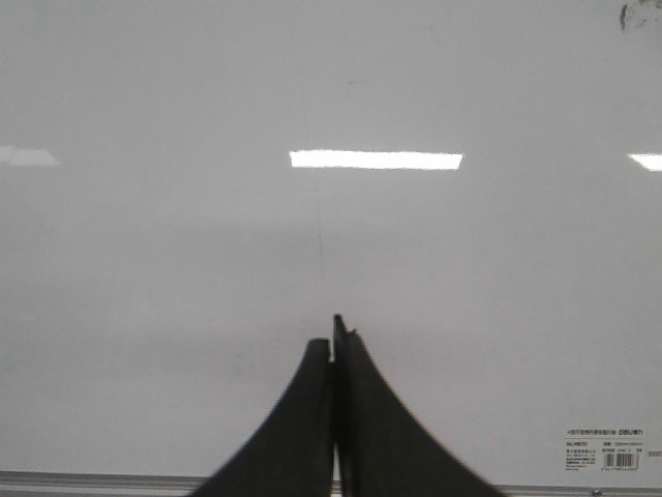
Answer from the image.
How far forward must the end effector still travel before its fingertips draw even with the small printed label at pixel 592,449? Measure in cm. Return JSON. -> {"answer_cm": 16.0}
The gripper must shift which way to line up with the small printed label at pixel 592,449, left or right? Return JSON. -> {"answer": "right"}
